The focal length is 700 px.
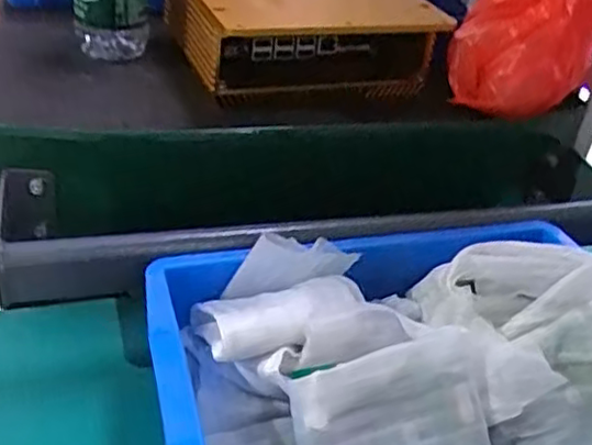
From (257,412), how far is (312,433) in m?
0.055

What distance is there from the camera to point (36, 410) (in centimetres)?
43.7

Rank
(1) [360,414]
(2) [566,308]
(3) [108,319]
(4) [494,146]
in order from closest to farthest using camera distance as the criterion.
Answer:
1. (1) [360,414]
2. (2) [566,308]
3. (3) [108,319]
4. (4) [494,146]

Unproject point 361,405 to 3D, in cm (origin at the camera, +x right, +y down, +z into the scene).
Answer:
(3.1, 8.6, 33.4)

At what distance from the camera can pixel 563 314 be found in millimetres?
391

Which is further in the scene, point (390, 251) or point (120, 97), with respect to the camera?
point (120, 97)

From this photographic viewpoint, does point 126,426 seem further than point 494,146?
No

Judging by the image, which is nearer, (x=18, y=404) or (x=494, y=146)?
(x=18, y=404)

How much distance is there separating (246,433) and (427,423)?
94 millimetres

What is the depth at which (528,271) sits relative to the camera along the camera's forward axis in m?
0.401

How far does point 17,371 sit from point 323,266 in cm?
21.0

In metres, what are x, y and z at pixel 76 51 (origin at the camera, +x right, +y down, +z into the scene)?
(-0.180, -0.141, 0.570)

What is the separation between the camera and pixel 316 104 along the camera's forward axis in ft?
1.779

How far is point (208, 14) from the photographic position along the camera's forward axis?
19.10 inches

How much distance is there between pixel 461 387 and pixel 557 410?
0.180 ft

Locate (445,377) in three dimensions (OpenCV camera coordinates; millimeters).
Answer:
(73, 76, 347)

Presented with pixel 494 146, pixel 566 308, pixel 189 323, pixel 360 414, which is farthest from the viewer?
pixel 494 146

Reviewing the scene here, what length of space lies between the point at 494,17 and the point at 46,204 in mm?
357

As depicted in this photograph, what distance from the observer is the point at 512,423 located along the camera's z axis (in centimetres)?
36.2

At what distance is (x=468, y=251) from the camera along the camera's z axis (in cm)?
40.4

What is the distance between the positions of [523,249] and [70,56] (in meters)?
0.372

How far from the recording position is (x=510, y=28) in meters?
0.508

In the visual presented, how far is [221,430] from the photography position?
376 millimetres
